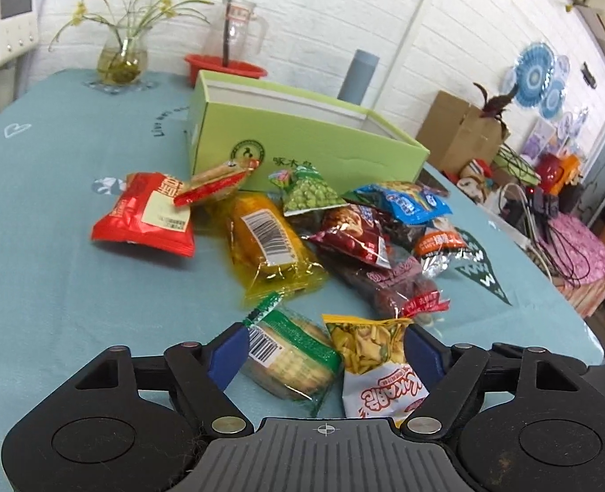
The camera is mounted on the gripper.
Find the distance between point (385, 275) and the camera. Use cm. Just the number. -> 26.2
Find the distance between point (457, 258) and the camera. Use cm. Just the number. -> 31.8
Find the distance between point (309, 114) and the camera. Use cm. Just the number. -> 47.8
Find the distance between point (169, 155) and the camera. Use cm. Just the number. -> 36.3
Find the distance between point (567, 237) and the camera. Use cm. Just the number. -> 116.1
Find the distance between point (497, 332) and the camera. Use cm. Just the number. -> 29.5
